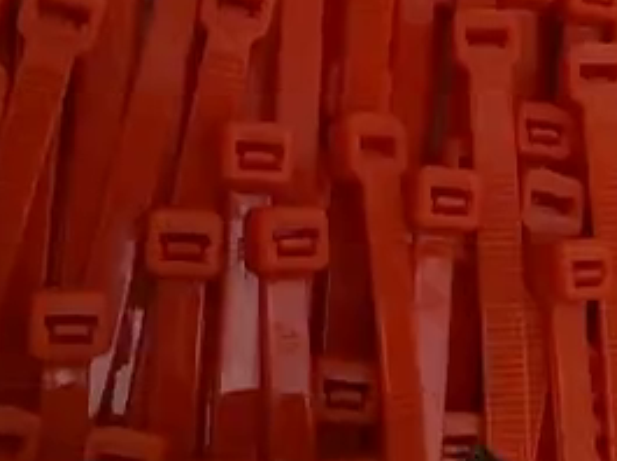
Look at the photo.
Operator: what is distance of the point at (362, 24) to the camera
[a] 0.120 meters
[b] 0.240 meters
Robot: [a] 0.120 meters
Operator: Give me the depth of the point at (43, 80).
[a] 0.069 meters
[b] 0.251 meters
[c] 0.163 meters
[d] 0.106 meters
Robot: [d] 0.106 meters
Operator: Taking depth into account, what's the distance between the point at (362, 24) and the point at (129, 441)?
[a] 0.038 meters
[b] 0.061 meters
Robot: [b] 0.061 meters
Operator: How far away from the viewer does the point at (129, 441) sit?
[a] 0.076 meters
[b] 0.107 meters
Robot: [b] 0.107 meters
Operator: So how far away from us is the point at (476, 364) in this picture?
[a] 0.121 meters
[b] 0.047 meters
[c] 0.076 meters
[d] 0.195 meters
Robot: [a] 0.121 meters
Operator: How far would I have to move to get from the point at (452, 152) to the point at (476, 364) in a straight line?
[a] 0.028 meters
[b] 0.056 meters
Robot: [a] 0.028 meters
